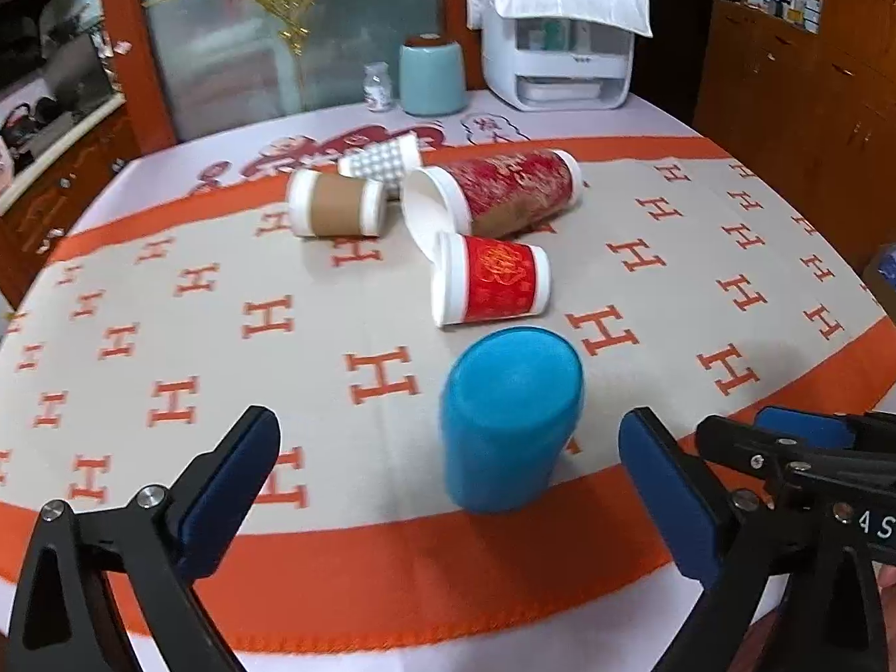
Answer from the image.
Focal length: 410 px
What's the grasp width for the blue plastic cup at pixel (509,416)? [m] 0.06 m.
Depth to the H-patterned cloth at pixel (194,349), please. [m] 0.31 m.
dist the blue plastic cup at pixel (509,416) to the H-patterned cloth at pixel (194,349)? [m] 0.29 m.
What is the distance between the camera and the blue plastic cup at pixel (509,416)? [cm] 16 cm.
